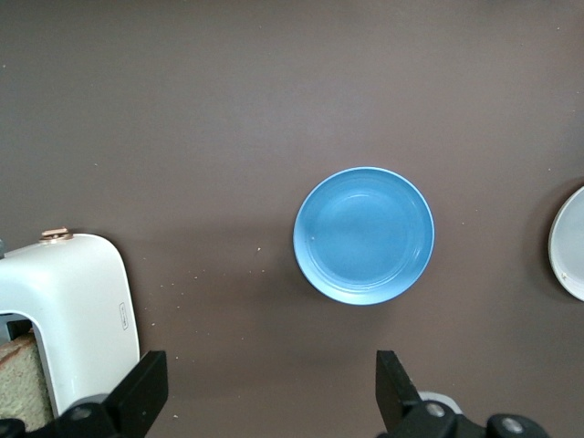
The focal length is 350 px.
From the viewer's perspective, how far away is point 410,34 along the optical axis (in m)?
0.479

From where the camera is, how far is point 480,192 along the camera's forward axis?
1.685 feet

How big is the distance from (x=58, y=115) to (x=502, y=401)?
79.7cm

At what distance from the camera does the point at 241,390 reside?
21.77 inches

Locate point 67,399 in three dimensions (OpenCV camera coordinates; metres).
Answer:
(-0.243, 0.188, 0.374)

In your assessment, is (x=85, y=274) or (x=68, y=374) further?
(x=85, y=274)

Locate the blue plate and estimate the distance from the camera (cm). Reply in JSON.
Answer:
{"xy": [364, 235], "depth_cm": 51.5}

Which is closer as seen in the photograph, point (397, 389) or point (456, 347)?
point (397, 389)

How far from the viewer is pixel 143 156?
493mm

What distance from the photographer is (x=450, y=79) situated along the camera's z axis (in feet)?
1.604

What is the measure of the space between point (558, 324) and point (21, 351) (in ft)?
2.351

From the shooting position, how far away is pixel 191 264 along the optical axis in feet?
1.703

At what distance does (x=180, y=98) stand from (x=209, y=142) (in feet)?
0.233

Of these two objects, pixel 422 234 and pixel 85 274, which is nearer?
pixel 85 274

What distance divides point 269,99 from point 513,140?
353 mm

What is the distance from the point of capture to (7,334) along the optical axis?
14.38 inches

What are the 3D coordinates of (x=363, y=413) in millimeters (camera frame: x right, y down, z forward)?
(110, 307, 565)

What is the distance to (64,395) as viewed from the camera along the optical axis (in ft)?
1.223

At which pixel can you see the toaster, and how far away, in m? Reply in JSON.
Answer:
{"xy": [74, 306], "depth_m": 0.384}
